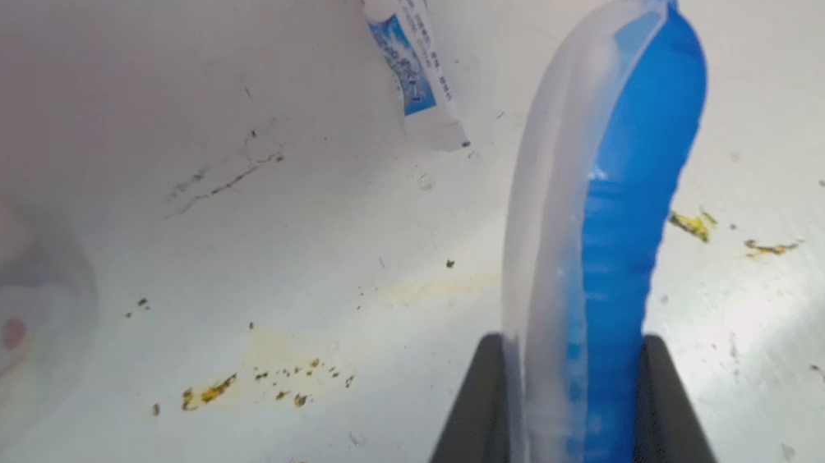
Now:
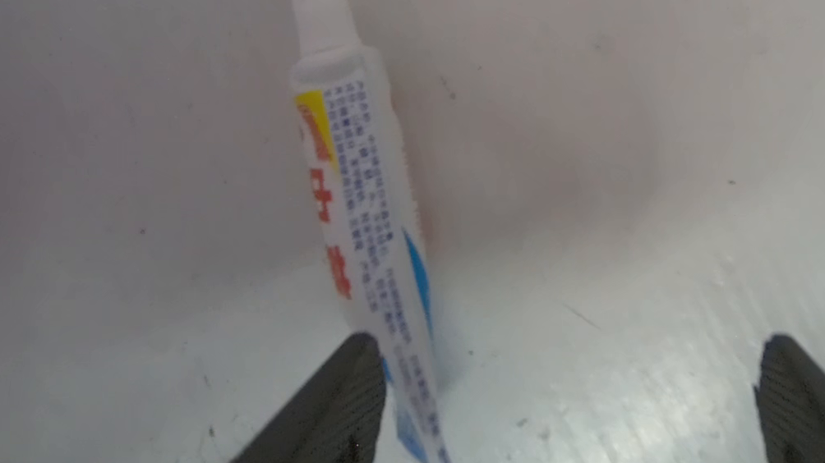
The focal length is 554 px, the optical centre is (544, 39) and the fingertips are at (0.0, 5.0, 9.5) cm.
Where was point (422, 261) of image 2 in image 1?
out of view
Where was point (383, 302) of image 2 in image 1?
out of view
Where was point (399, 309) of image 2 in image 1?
out of view
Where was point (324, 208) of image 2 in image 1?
out of view
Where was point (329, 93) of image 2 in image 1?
out of view
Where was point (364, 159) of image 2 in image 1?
out of view
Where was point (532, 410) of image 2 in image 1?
[508, 104]
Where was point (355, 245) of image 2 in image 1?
out of view
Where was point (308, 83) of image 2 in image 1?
out of view
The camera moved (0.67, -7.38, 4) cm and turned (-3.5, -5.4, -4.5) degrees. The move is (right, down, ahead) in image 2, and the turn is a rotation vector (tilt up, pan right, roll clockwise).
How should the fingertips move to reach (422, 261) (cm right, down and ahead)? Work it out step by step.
Match in image 1: out of view, so can't triangulate
Depth ~ 11.9 cm
Right of the camera ~ -2.6 cm
Down from the camera ~ 4.5 cm
From the fingertips = (right, down, depth) - fingertips = (-2.6, 4.5, 11.9) - (0.0, 5.0, 9.5) = (-2.6, -0.5, 2.4) cm
If I closed now, would that point be between the fingertips? no
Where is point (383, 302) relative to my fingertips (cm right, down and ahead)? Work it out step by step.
Match in image 1: out of view, so can't triangulate
Depth ~ 11.3 cm
Right of the camera ~ -3.3 cm
Down from the camera ~ 5.1 cm
From the fingertips = (right, down, depth) - fingertips = (-3.3, 5.1, 11.3) - (0.0, 5.0, 9.5) = (-3.3, 0.1, 1.8) cm
If I closed now, would that point be between the fingertips? no
